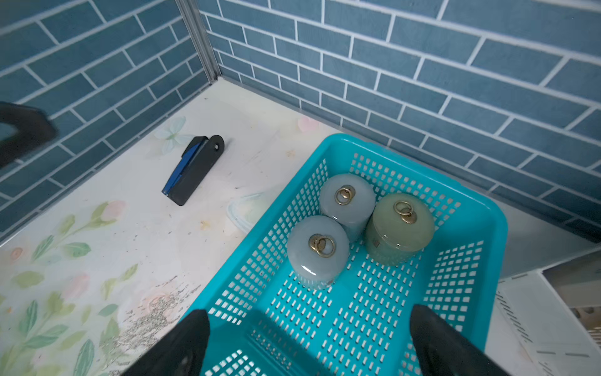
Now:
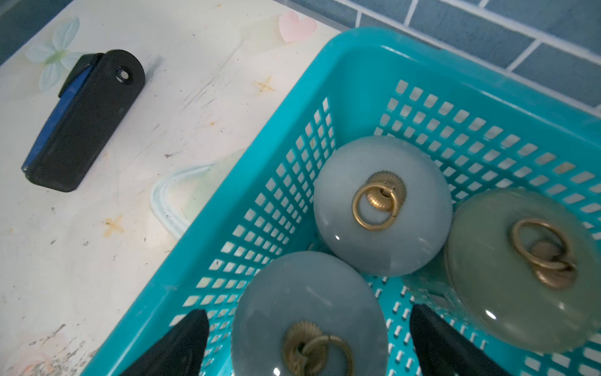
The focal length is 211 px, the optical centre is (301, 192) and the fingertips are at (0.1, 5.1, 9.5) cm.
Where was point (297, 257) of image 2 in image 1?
[313, 217]
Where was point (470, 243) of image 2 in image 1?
[380, 211]
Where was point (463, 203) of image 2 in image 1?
[380, 199]
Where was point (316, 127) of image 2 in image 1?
[320, 170]
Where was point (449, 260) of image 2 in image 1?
[374, 219]
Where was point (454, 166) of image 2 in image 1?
[378, 186]
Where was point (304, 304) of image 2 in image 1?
[316, 229]
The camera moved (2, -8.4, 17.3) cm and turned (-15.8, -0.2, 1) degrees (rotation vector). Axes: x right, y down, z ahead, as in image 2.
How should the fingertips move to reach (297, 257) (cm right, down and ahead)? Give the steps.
In image 1: (313, 217)
Lens distortion: small
Corrected for the turn = (313, 217) rotated by (15.8, 0.2, -1) degrees = (314, 158)
Disparity in y = 158 - 257 = -99 px
Pixels from centre = 158 - 192 = -34 px
Depth = (focal length * move down - pixels from centre * move ahead) / disparity = (211 * (-8.4) - (-34) * 17.3) / (-99) = (-1772.4 - (-588.2)) / (-99) = -1184.2 / (-99) = 12.0 cm
Right of the camera ~ -0.2 cm
Down from the camera ~ 3.4 cm
Offset = (right, down, depth) - fingertips = (-0.2, 3.4, 12.0) - (0.1, 5.1, 9.5) = (-0.3, -1.7, 2.5) cm
Between the fingers? no
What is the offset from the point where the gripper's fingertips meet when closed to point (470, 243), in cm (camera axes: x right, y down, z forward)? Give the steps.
In image 1: (380, 211)
Lens distortion: small
Corrected for the turn = (380, 211) rotated by (15.8, 0.2, -1) degrees = (382, 151)
Disparity in y = 151 - 243 = -92 px
Pixels from centre = 151 - 192 = -41 px
Depth = (focal length * move down - pixels from centre * move ahead) / disparity = (211 * (-8.4) - (-41) * 17.3) / (-92) = (-1772.4 - (-709.3)) / (-92) = -1063.1 / (-92) = 11.6 cm
Right of the camera ~ 9.4 cm
Down from the camera ~ 2.6 cm
Offset = (right, down, depth) - fingertips = (9.4, 2.6, 11.6) - (0.1, 5.1, 9.5) = (9.3, -2.5, 2.1) cm
Between the fingers? no
